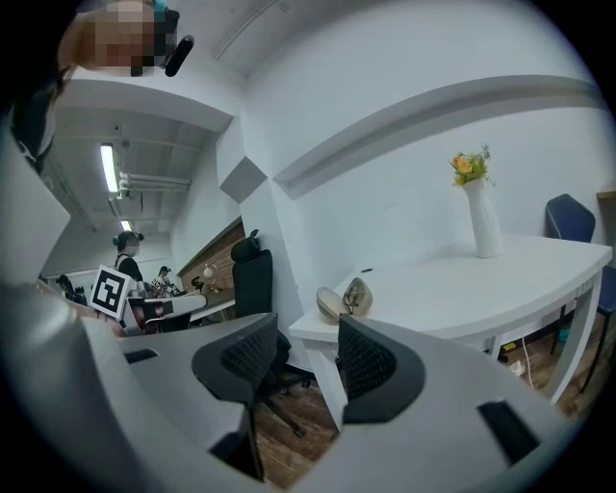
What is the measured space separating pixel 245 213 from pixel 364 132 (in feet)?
3.310

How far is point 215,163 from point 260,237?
1530 millimetres

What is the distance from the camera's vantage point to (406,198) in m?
0.657

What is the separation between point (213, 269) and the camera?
74.05 inches

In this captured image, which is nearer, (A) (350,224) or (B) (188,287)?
(A) (350,224)

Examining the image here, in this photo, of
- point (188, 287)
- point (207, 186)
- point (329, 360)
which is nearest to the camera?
point (329, 360)

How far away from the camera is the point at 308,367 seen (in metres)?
0.861

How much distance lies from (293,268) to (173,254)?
17.915 ft

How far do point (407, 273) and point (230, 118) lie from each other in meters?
1.637

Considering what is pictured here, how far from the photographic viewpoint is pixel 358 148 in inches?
29.93

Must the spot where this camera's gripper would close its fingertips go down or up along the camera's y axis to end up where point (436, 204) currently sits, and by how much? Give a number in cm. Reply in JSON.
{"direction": "up", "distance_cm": 25.0}

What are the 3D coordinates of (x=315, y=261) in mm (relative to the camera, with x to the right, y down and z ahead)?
(50, 123, 1004)

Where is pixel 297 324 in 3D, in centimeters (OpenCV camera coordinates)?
(-2.6, 20.4, 34.1)

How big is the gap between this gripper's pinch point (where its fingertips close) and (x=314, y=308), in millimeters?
329

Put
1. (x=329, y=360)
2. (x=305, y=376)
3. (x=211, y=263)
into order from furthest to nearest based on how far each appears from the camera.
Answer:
(x=211, y=263) > (x=305, y=376) > (x=329, y=360)

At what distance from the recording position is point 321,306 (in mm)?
302

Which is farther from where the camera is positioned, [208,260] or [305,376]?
[208,260]

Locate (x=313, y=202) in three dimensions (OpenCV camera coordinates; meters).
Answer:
(0.036, -0.282, 0.972)

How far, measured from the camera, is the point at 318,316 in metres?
0.352

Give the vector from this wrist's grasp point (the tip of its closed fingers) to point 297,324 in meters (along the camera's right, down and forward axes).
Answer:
(-0.018, 0.150, 0.229)

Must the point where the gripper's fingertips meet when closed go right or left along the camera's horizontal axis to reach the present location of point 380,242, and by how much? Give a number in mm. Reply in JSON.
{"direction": "right", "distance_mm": 409}

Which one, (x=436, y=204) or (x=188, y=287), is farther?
(x=188, y=287)

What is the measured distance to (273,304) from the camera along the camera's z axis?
0.993 m

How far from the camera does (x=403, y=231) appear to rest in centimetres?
68.2

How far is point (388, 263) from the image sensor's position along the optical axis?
738mm

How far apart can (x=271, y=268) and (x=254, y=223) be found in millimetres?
436

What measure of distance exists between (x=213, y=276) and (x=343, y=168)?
2.385 metres
